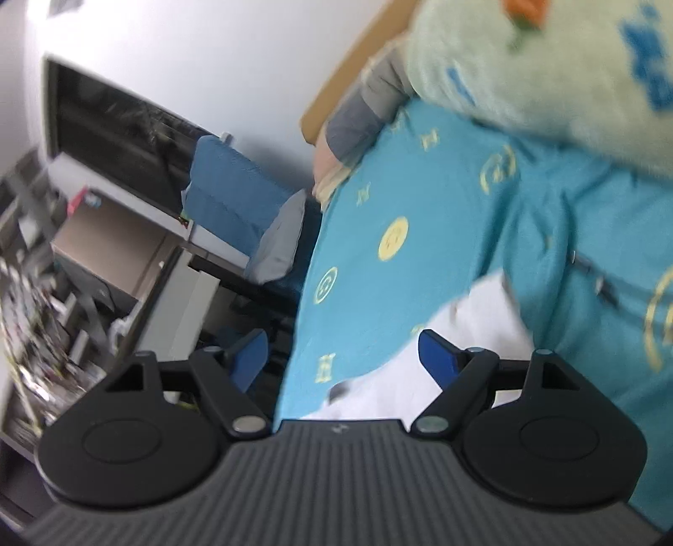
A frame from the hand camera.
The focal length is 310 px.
For the surface at (115, 200) and the surface at (380, 162), whose distance to the camera is larger? Comparing how far the surface at (115, 200) and the surface at (380, 162) are from the camera, the farther is the surface at (115, 200).
Which is more close to camera, the surface at (406, 61) or the surface at (289, 298)? In the comparison between the surface at (406, 61) and the surface at (289, 298), the closer to the camera is the surface at (406, 61).
What depth would a depth sensor at the camera report for the surface at (282, 308)? The camera is separated from the surface at (282, 308) by 112.2 cm.
Which one is deeper in the image, the surface at (404, 289) or the surface at (225, 258)? Looking at the surface at (225, 258) and the surface at (404, 289), the one further back is the surface at (225, 258).
Next, the distance between the surface at (289, 298) and the surface at (115, 200). The 3D distance between the surface at (289, 298) and the surface at (115, 200) comes to 164.5 cm.
Based on this photo, what's the distance between the surface at (380, 162) and the surface at (282, 308)? The real-world distance between the surface at (380, 162) and the surface at (282, 308) is approximately 67.4 cm.
I want to know how far the surface at (225, 258) is from the surface at (406, 61). Measured point to point, the surface at (225, 258) and the surface at (406, 61) are 195.8 cm apart.
